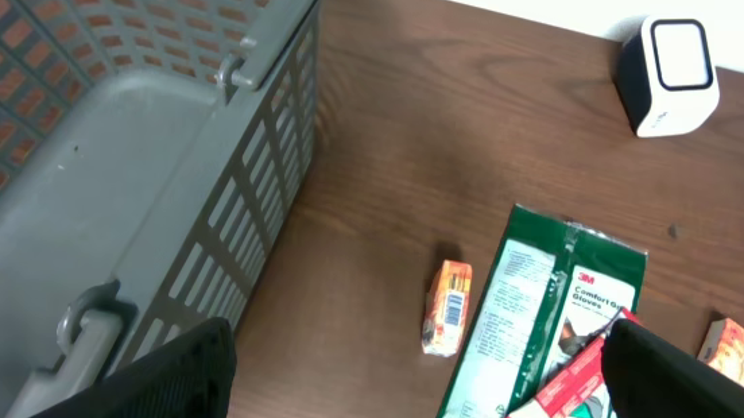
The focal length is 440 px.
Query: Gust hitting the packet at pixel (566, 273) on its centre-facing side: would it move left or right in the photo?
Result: Right
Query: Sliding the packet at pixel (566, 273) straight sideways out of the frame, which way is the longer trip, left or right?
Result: Left
